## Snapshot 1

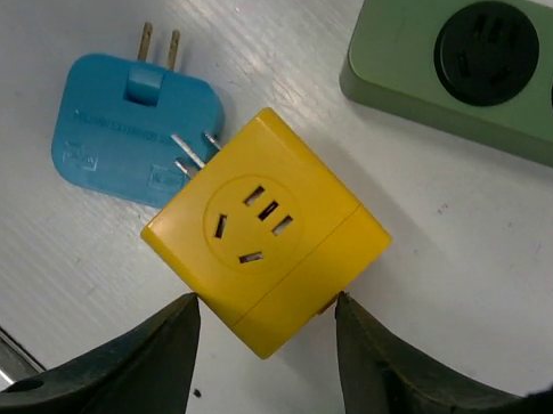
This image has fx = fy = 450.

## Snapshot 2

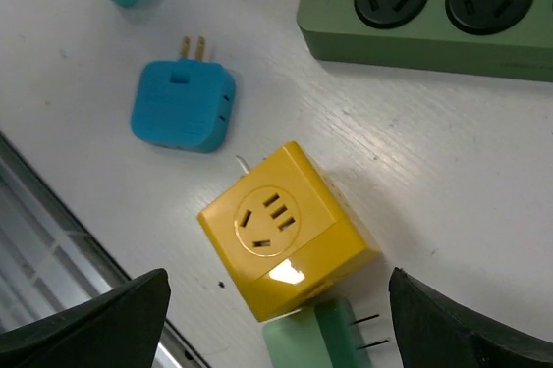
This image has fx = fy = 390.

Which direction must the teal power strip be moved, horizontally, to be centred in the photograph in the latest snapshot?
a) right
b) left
b) left

